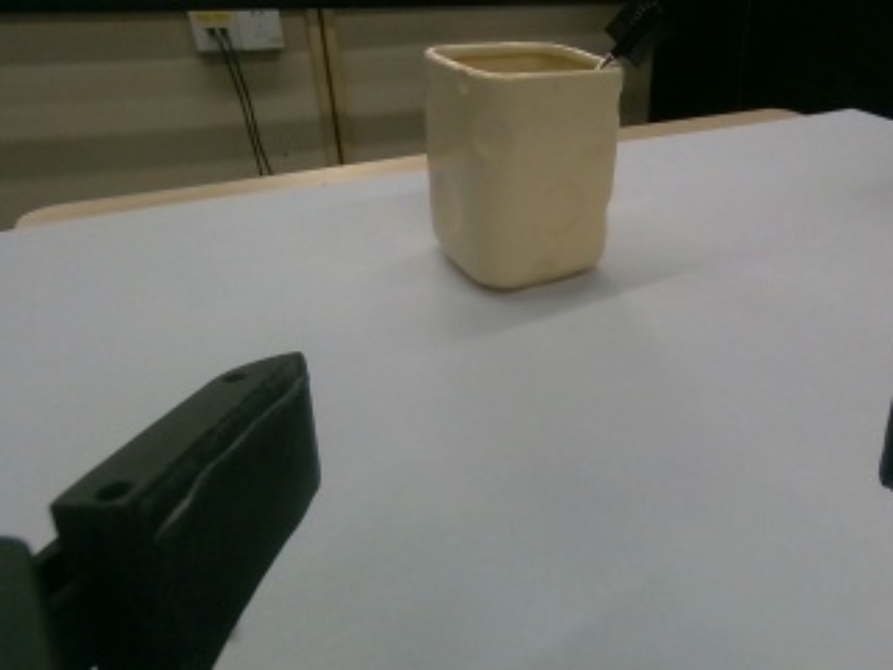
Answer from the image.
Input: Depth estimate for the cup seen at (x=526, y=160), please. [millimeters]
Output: About 278 mm.
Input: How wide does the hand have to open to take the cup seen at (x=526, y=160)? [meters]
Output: About 0.097 m across.
